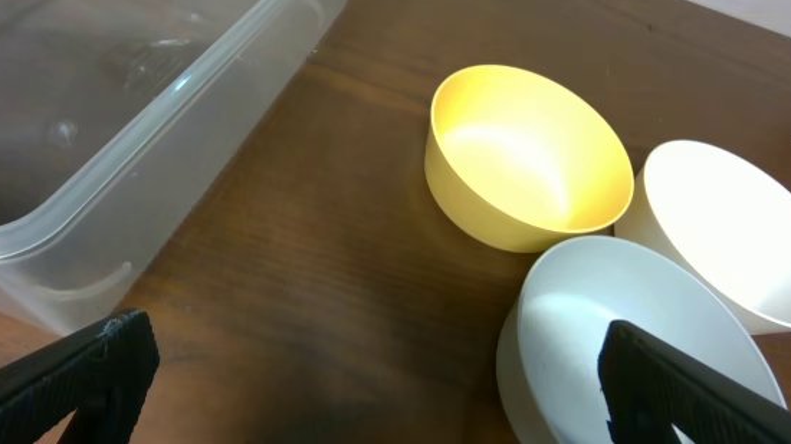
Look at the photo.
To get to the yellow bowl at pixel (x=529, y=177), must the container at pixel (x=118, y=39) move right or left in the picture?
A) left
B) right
B

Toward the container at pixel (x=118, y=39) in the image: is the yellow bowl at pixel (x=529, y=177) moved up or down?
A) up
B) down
A

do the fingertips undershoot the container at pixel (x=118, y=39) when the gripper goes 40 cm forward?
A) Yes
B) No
B

